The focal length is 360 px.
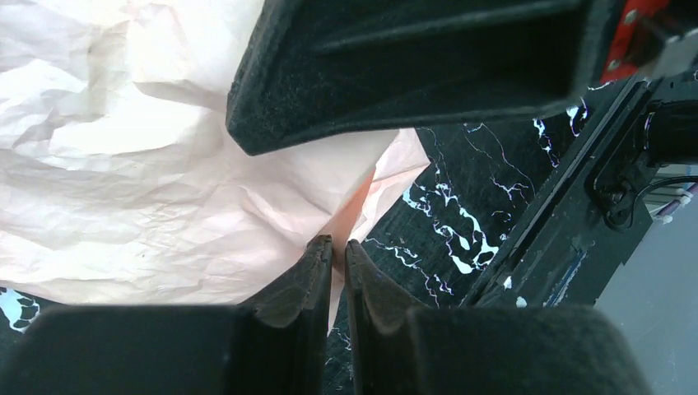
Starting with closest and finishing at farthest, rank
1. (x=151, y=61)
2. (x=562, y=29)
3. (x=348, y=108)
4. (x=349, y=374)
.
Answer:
(x=562, y=29)
(x=348, y=108)
(x=151, y=61)
(x=349, y=374)

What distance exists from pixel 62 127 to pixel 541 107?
18.6 cm

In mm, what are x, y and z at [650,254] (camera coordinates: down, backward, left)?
(61, -398, -349)

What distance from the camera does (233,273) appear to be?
19.6cm

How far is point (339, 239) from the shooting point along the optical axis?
135 millimetres

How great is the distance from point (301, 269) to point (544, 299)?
0.32 meters

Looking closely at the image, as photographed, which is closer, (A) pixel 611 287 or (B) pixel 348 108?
(B) pixel 348 108

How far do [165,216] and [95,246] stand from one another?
35 mm

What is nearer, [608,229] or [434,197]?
[434,197]

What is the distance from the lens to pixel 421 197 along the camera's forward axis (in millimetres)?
270

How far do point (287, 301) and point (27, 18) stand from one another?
0.619 ft

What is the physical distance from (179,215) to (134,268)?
0.04 metres

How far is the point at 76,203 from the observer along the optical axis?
0.537 ft

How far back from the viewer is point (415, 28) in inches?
2.66

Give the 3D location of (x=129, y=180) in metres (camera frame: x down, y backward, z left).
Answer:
(-0.010, -0.168, 0.101)

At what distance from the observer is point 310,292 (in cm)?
8.6

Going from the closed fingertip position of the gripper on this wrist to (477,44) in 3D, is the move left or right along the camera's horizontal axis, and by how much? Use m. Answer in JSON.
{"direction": "right", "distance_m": 0.031}

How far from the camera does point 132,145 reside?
16.5 centimetres

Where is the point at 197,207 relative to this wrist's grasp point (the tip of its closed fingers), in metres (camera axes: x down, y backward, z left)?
(-0.014, -0.032, 0.072)

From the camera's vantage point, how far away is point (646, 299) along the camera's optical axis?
0.41 meters

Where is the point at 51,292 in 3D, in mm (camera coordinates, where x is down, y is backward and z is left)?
(46, -177, 147)

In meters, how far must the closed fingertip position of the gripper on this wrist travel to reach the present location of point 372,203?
0.10

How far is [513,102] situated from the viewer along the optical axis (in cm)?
7.6

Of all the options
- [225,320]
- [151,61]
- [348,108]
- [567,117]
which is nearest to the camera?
[225,320]

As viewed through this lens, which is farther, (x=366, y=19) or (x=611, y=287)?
(x=611, y=287)

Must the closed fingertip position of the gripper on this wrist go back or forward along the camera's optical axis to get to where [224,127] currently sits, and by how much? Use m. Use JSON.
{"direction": "forward", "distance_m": 0.029}
